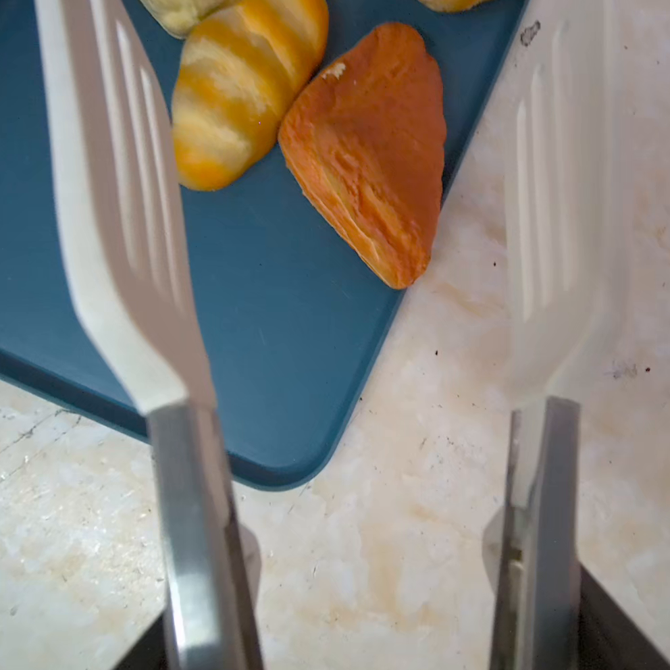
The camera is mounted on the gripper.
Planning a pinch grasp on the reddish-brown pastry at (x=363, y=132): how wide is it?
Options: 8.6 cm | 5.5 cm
8.6 cm
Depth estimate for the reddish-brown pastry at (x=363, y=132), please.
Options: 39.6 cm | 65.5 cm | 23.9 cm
23.9 cm
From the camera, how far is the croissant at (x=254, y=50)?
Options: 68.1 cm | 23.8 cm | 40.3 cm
23.8 cm
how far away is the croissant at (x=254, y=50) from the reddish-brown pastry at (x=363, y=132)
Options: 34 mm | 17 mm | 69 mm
69 mm
